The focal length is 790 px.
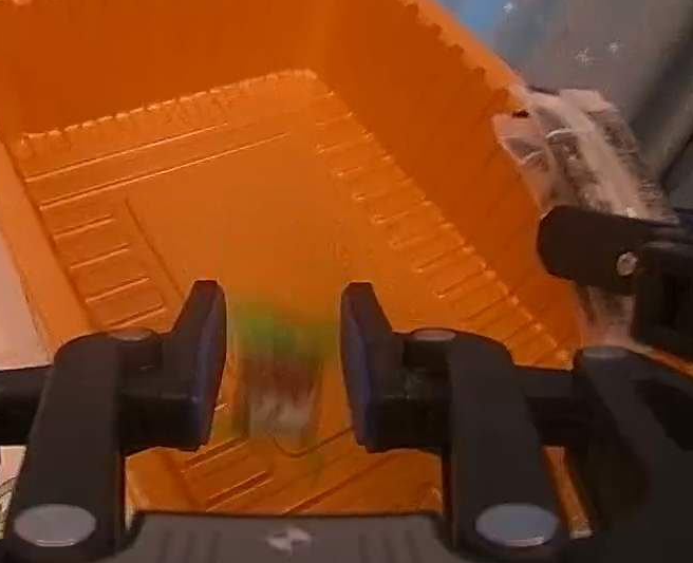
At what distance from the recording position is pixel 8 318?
26.4cm

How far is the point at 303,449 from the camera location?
0.27 metres

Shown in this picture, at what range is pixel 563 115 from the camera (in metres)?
0.22

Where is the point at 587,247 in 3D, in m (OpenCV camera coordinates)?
(0.058, -0.007, 0.185)

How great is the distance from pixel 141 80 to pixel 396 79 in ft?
0.38

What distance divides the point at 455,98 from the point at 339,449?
15.8 centimetres

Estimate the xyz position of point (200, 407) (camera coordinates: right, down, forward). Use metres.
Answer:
(-0.018, 0.016, 0.096)

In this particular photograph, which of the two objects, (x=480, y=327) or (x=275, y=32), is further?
(x=275, y=32)

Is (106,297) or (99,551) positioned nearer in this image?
(99,551)

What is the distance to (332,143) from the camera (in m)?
0.36

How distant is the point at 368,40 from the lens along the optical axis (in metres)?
0.36

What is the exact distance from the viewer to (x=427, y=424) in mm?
99

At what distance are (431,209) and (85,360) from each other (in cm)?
27.1

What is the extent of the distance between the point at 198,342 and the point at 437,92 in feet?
0.83

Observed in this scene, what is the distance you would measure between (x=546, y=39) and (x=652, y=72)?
0.18m

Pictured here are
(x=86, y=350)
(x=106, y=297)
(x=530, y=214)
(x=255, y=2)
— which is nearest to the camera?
(x=86, y=350)

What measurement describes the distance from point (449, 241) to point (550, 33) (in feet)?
2.85

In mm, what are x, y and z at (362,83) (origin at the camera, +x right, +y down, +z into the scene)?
(8, -93, 366)

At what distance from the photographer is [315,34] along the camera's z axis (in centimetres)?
37.3

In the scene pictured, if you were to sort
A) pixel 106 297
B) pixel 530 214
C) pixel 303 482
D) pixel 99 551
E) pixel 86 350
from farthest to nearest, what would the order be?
pixel 530 214, pixel 106 297, pixel 303 482, pixel 86 350, pixel 99 551

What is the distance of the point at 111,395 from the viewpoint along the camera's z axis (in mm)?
85

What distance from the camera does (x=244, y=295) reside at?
301 mm

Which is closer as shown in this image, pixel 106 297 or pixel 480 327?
pixel 106 297
